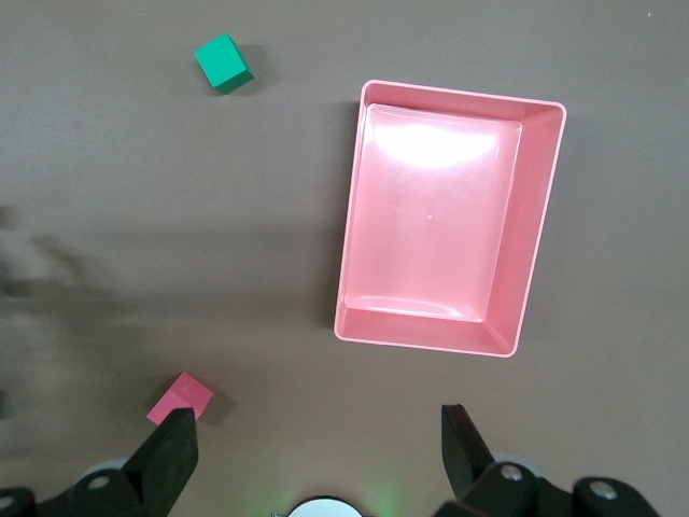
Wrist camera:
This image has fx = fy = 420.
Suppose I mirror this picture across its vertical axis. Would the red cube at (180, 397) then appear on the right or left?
right
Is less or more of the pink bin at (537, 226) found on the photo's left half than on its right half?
less
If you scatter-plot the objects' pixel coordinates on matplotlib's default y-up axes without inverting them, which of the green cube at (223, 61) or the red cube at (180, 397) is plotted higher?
the red cube
